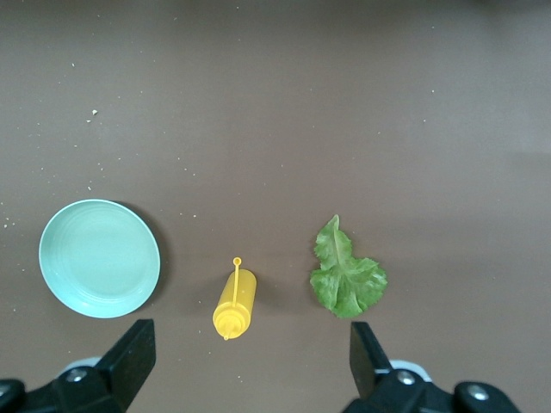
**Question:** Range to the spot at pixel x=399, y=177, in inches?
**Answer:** 21.0 inches.

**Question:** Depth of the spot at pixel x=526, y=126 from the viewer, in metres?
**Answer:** 0.517 metres.

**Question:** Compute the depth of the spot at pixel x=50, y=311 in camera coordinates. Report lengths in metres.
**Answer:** 0.575 metres.

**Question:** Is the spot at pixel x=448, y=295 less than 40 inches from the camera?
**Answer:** Yes.

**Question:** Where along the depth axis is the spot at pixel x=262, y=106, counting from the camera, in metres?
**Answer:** 0.521 metres.

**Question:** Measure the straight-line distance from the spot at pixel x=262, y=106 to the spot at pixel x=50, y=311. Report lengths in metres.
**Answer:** 0.506 metres.

